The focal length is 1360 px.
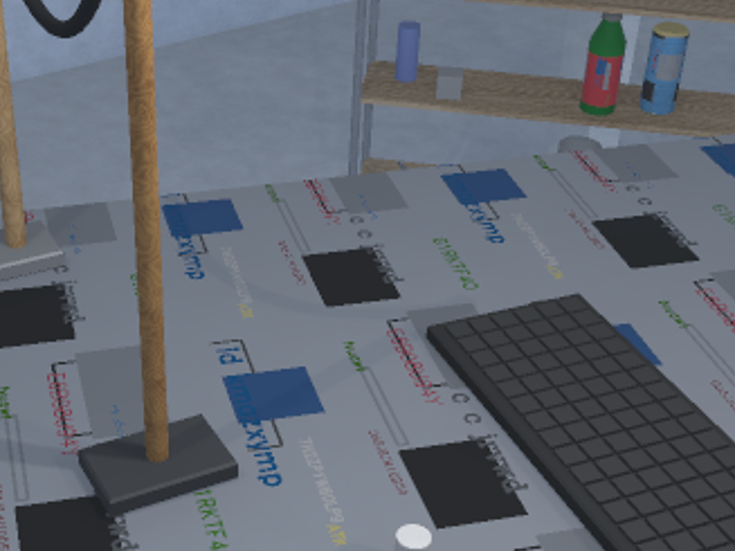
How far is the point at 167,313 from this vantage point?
3.398 ft

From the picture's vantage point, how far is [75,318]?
1.024 meters

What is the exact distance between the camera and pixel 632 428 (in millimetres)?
924

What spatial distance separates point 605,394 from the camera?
3.132 feet

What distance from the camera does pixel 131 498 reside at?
2.751ft

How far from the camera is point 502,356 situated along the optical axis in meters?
0.983

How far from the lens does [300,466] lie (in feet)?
2.931
